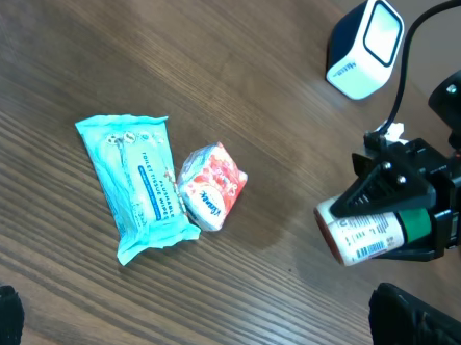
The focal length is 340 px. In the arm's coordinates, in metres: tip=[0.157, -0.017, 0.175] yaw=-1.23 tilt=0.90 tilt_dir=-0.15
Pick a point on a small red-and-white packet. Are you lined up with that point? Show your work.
Small red-and-white packet: pixel (211, 179)
Where the gripper would land if lowered straight down: (62, 294)
Error right in the picture: about 0.113 m
Error up in the picture: about 0.103 m
Picture right, in the arm's axes = (cos(yaw), sin(yaw)) = (cos(-1.23), sin(-1.23)) = (0.334, -0.942)
Picture up, in the arm's axes = (-sin(yaw), cos(yaw)) = (0.942, 0.334)
Move = error right * picture right + error up * picture up = 0.113 * (0.334, -0.942) + 0.103 * (0.942, 0.334) = (0.135, -0.072) m
Goal = tip + move = (0.157, -0.017) + (0.135, -0.072) = (0.292, -0.089) m
Distance to move = sqrt(0.135^2 + (-0.072)^2) = 0.153 m
Lined up (within 0.02 m)? 0.153 >= 0.02, so no
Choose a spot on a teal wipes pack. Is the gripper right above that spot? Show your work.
Teal wipes pack: pixel (126, 140)
Where the gripper would land if lowered straight down: (62, 294)
Error right in the picture: about 0.030 m
Error up in the picture: about 0.124 m
Picture right, in the arm's axes = (cos(yaw), sin(yaw)) = (cos(-1.23), sin(-1.23)) = (0.334, -0.942)
Picture up, in the arm's axes = (-sin(yaw), cos(yaw)) = (0.942, 0.334)
Move = error right * picture right + error up * picture up = 0.030 * (0.334, -0.942) + 0.124 * (0.942, 0.334) = (0.127, 0.013) m
Goal = tip + move = (0.157, -0.017) + (0.127, 0.013) = (0.284, -0.004) m
Distance to move = sqrt(0.127^2 + 0.013^2) = 0.128 m
Lined up (within 0.02 m)? 0.128 >= 0.02, so no
